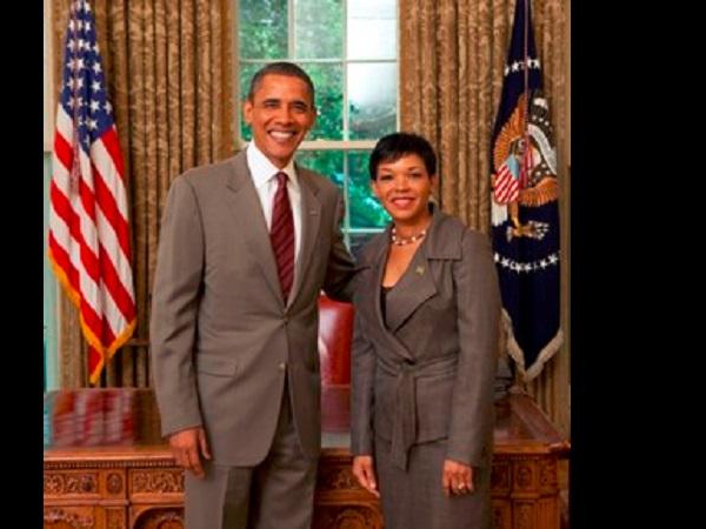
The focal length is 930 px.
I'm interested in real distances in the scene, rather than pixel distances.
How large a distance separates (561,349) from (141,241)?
2101mm

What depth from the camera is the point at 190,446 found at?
1.97 m

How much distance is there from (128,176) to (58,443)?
88.0 inches

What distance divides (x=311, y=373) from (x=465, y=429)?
0.36 metres

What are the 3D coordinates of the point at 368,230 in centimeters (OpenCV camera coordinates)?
(8, -18, 488)

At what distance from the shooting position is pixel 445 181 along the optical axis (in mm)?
4501

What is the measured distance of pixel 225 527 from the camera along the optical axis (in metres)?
1.97

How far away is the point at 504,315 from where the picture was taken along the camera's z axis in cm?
438

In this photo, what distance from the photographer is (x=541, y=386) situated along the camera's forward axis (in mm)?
4612

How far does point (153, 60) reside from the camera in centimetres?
439

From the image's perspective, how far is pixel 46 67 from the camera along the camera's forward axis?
4.44 meters

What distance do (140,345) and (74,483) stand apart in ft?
7.06

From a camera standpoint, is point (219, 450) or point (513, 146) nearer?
point (219, 450)

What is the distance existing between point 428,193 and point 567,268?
264 cm

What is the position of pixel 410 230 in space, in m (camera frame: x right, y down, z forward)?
(0.13, -0.08, 2.14)

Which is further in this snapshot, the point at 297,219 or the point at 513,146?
the point at 513,146

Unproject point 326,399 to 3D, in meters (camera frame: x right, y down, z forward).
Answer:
(-0.08, 0.43, 2.94)

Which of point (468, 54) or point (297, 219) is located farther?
point (468, 54)

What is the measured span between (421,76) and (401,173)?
2534mm

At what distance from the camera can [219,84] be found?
445 centimetres

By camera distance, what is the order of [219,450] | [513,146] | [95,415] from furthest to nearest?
1. [513,146]
2. [95,415]
3. [219,450]

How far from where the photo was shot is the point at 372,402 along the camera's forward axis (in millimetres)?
2126

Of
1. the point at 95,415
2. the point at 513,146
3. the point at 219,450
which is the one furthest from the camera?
the point at 513,146
